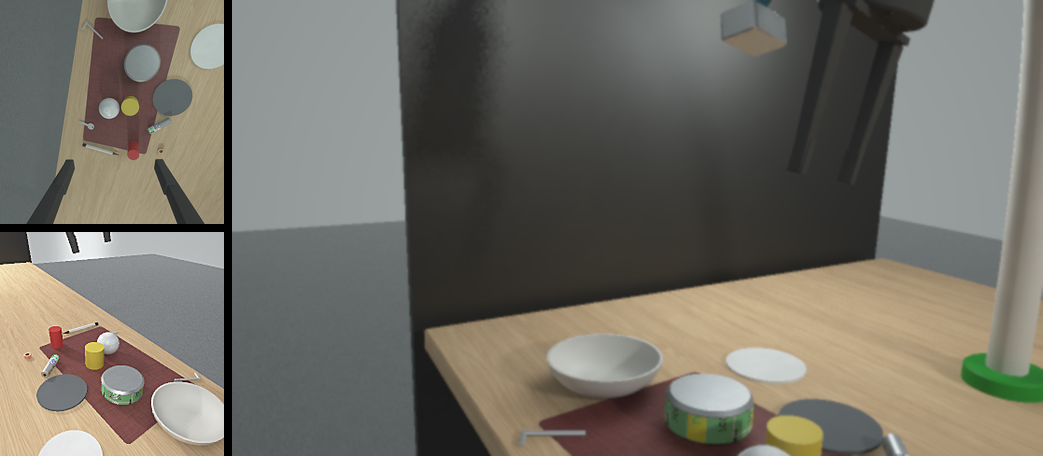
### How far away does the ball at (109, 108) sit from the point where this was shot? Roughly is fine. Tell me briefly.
Roughly 310 millimetres from the viewpoint.

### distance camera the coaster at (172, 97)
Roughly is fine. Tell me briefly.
Maybe 327 millimetres.

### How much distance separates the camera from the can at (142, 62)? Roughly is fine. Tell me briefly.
Looks like 290 millimetres.

